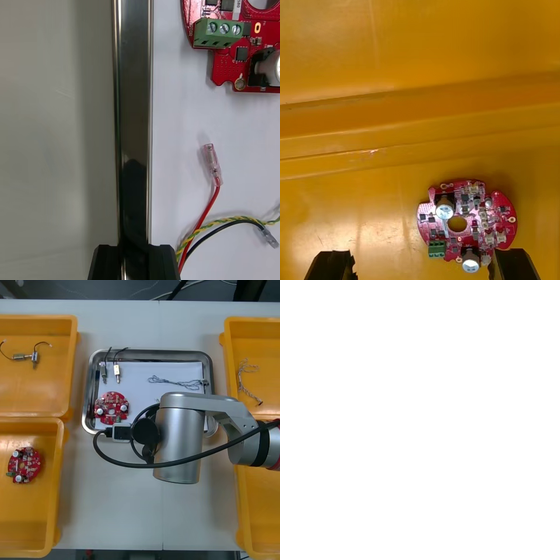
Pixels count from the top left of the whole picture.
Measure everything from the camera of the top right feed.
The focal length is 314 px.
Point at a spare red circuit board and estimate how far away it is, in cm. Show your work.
Pixel: (467, 230)
Opposite edges: (420, 204), (511, 242)
Apparent span = √((511 − 420)² + (242 − 204)²) = 99 px
Actual span ≈ 9.2 cm
Distance = focal length × actual span ÷ apparent span = 314 × 9.2 ÷ 99 = 29.2 cm
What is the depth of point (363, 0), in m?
0.233
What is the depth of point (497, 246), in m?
0.290
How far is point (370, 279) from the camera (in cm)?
31.7
